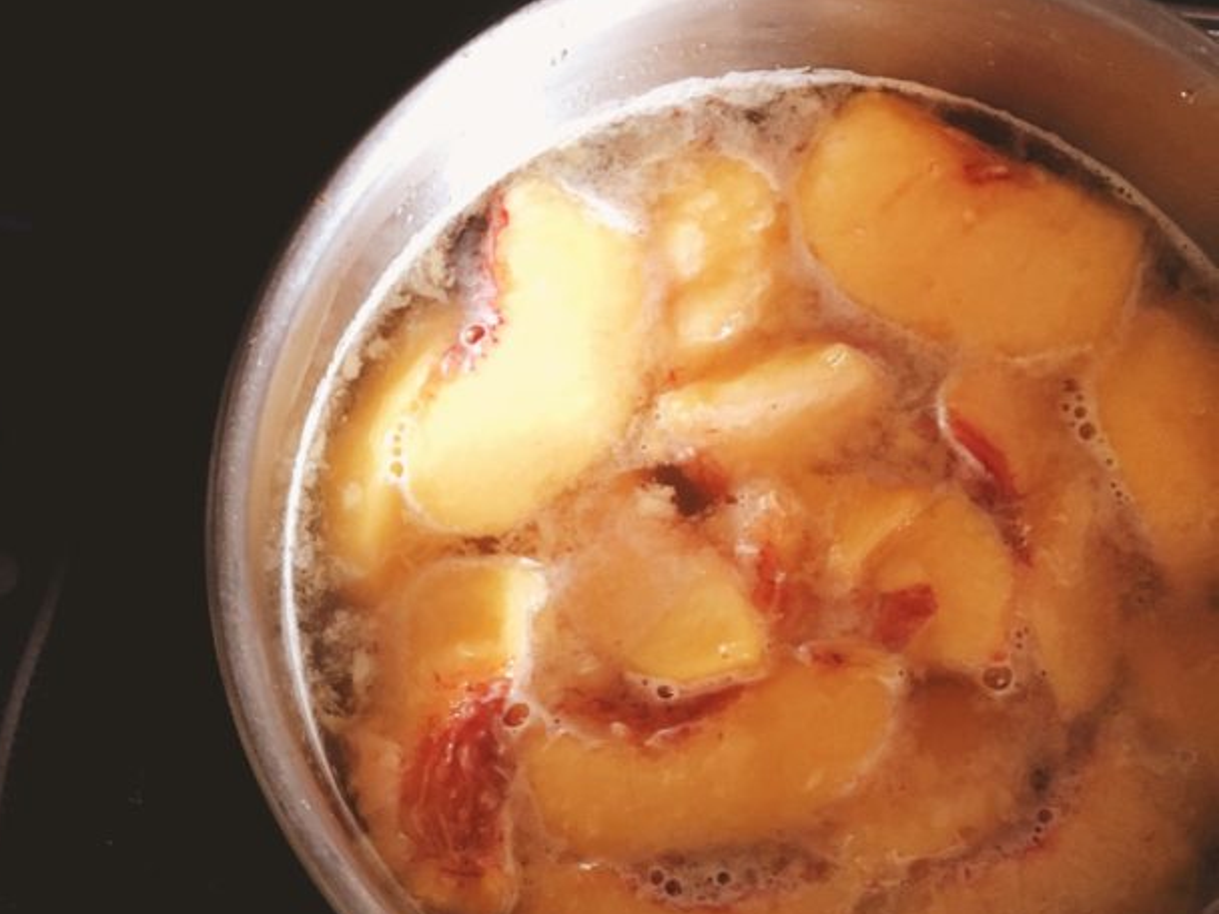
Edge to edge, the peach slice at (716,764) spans 20 mm.
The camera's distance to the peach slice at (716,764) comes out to 424 mm.
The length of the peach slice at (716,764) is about 55 mm.
